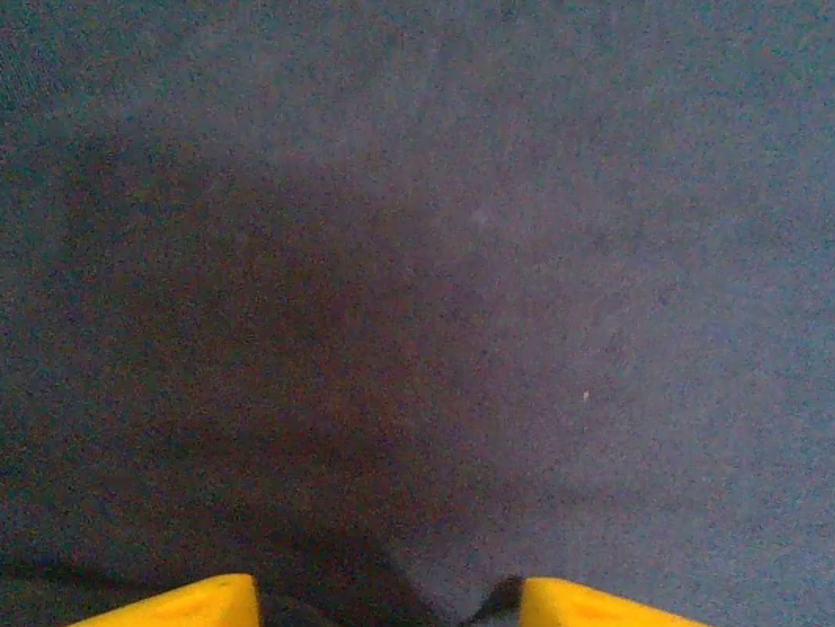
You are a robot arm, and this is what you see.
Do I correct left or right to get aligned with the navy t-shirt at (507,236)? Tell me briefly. To reach the navy t-shirt at (507,236), the hand has to go right.
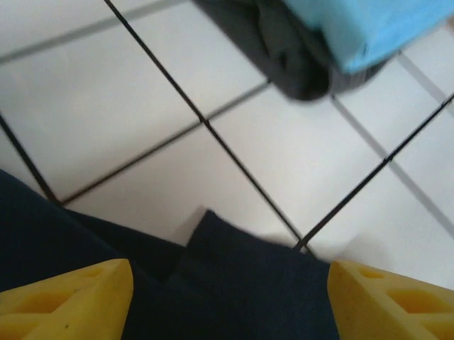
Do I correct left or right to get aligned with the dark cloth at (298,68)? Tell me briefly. To reach the dark cloth at (298,68), the hand has to go right.
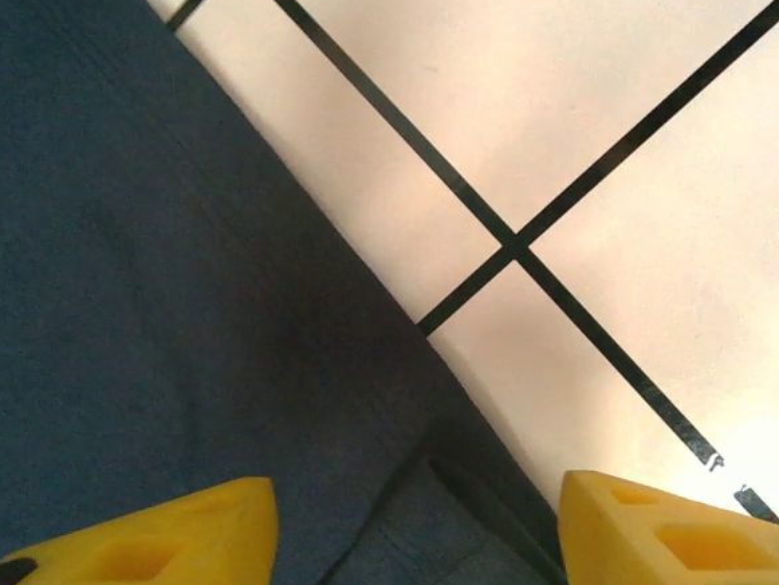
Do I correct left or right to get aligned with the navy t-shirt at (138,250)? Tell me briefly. To reach the navy t-shirt at (138,250), the hand has to go left.
